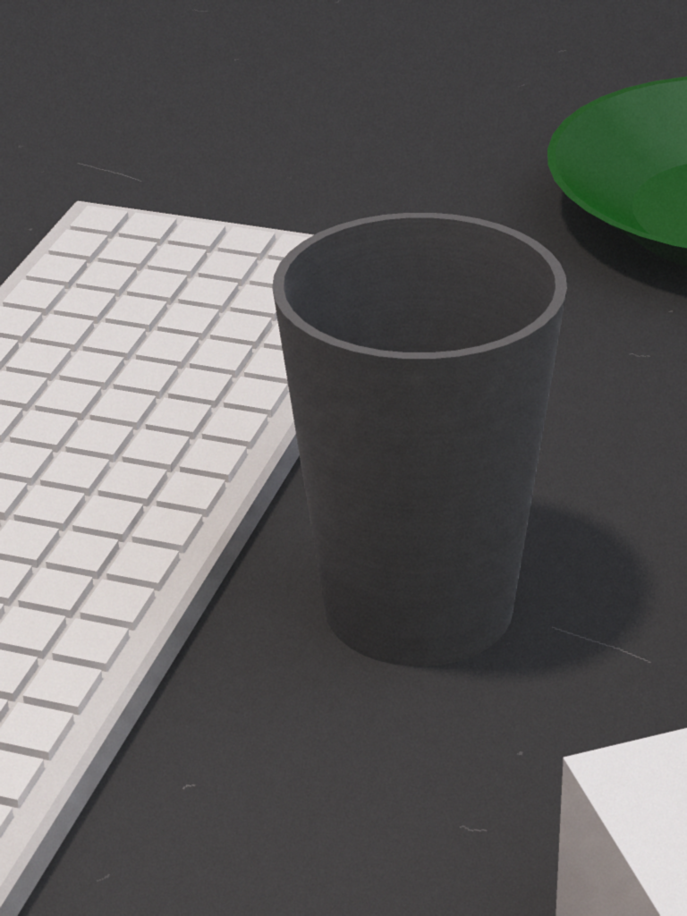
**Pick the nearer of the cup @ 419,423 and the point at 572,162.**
the cup @ 419,423

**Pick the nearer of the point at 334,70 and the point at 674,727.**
the point at 674,727

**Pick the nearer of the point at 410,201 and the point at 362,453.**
the point at 362,453

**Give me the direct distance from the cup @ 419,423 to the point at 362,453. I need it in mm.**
approximately 20 mm

